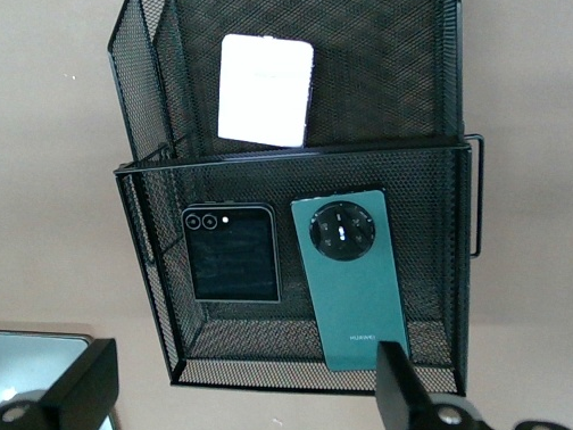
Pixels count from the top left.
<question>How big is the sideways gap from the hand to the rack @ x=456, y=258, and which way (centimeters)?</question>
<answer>Right 14.5 cm.</answer>
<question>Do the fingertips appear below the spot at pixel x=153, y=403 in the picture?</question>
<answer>No.</answer>
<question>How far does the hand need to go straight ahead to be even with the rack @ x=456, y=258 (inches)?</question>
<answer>Approximately 6.5 in.</answer>
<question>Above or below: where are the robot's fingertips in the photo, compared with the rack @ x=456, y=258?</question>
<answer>Below.</answer>
